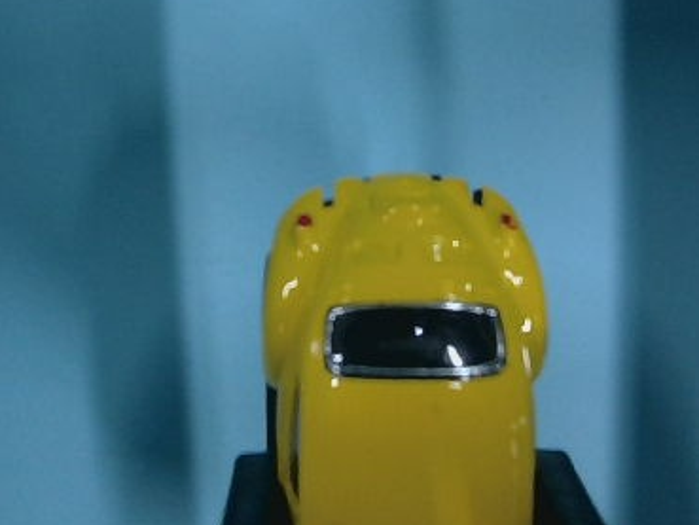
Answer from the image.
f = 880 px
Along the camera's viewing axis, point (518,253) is 0.15 m out.
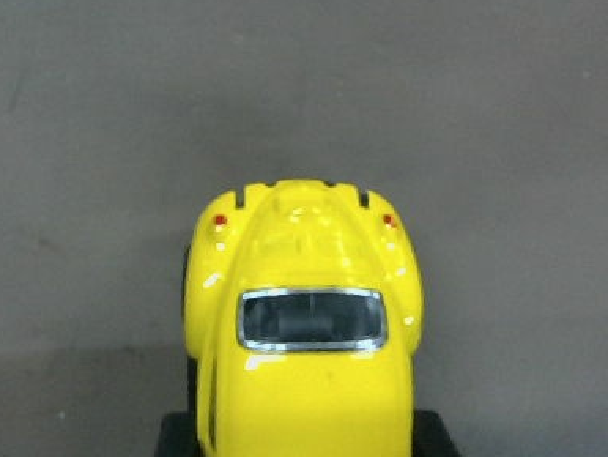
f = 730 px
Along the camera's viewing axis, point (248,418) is 0.13 m out.
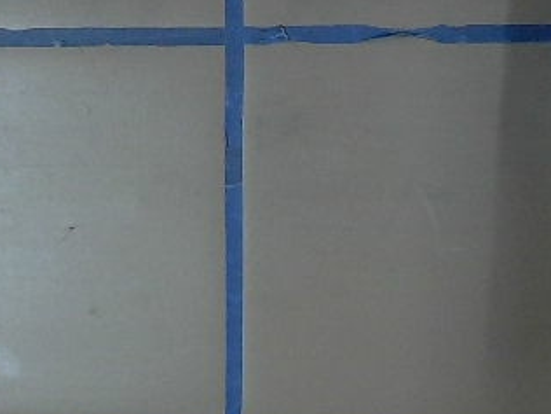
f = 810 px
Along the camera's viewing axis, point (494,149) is 0.46 m out.
